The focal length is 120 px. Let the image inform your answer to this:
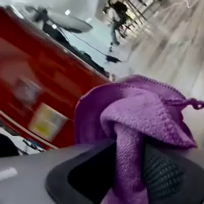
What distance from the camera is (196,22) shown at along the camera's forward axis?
0.34m

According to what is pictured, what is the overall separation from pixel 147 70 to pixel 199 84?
0.35m

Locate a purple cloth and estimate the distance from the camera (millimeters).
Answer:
(132, 121), 90 millimeters

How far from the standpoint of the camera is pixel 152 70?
0.51 meters

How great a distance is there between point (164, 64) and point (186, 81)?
0.19 metres

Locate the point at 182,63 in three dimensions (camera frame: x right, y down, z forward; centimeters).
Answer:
(27.0, -12.4, 32.6)

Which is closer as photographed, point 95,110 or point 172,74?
point 95,110

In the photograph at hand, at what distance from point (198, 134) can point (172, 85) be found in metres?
0.19

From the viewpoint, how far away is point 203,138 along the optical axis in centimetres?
17.1

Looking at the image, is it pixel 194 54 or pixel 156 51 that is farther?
pixel 156 51

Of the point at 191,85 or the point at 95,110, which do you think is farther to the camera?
the point at 191,85

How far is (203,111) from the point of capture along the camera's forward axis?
19.4cm

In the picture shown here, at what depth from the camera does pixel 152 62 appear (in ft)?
1.83

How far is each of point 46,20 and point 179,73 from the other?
3.816 feet

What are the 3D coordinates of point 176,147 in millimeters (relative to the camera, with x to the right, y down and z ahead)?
(52, 35, 75)

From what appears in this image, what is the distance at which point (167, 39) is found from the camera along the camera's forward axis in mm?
542

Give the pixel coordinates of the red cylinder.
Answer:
[21,77]

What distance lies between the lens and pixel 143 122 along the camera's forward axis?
0.279ft

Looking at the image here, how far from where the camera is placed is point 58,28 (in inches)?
39.00
